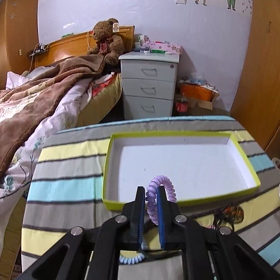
Tell me how far into the scene the spot at (34,162) sits, measured from the camera. Report lengths in centimetres. Around 39.2 centimetres.
I need to know: is the spot at (271,171) over 60 centimetres from the camera? No.
how far away is the spot at (118,222) from the camera in this shot
Report lengths in centimetres. Around 6.7 centimetres.
Based on this photo, what's the distance between the spot at (200,50) and the spot at (271,171) (centimetres)? Around 124.2 centimetres.
Say the depth of the spot at (224,137). Report lengths in centimetres. Around 30.3 centimetres.
